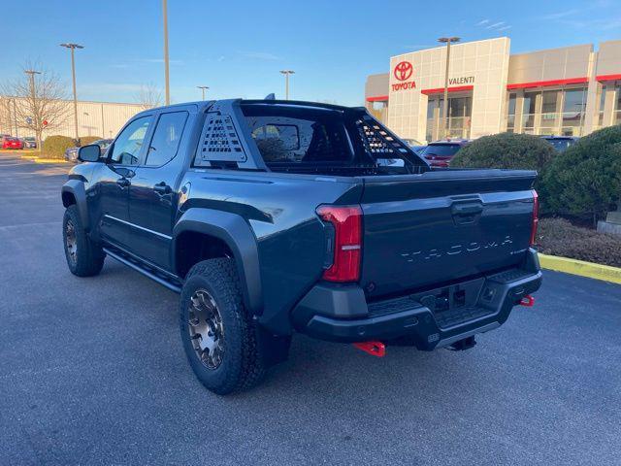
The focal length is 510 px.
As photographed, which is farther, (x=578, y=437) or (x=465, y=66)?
(x=465, y=66)

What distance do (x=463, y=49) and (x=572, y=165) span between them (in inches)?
1251

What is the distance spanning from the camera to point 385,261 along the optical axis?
2613mm

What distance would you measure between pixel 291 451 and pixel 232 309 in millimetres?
872

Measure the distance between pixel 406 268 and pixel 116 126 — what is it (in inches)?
3073

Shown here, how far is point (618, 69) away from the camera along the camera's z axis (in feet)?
99.3

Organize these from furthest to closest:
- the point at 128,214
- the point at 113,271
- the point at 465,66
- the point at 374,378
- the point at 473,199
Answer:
the point at 465,66 > the point at 113,271 > the point at 128,214 > the point at 374,378 > the point at 473,199

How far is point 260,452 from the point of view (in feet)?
8.86

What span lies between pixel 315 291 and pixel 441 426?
1.20 m

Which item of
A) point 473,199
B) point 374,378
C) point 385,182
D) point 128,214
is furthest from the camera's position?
point 128,214

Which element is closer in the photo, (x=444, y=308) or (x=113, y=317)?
(x=444, y=308)

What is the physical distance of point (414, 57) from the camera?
130ft

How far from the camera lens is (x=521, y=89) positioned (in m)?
37.0

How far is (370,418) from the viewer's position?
120 inches

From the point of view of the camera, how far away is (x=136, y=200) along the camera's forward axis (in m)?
4.36

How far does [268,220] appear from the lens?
2814 mm

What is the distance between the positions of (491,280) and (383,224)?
1.08 metres

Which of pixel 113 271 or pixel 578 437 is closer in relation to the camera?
pixel 578 437

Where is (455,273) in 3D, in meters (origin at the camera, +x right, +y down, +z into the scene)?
(0.87, 0.24, 3.02)

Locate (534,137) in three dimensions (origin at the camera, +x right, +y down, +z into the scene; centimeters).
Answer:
(420, -180, 953)

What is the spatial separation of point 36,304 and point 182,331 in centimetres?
233

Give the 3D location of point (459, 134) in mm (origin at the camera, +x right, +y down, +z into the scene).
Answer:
(11595, -7667, 39469)

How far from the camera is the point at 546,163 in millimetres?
9242
